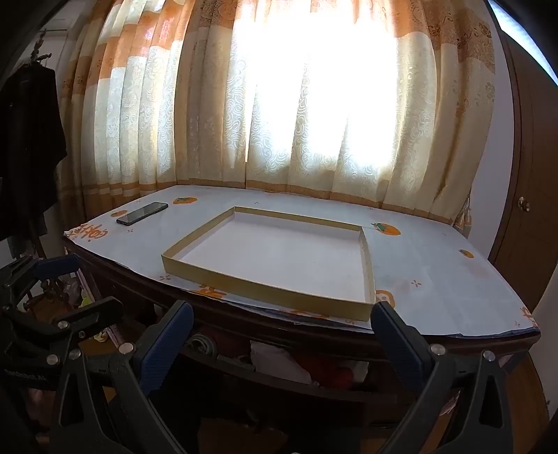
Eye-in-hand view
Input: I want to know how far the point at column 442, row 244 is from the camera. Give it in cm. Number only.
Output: 47.8
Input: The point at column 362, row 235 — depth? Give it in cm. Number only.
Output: 42.5
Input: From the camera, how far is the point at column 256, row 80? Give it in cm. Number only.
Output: 58.9
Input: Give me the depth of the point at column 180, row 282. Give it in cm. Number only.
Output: 26.8
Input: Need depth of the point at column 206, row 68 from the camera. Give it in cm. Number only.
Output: 56.6
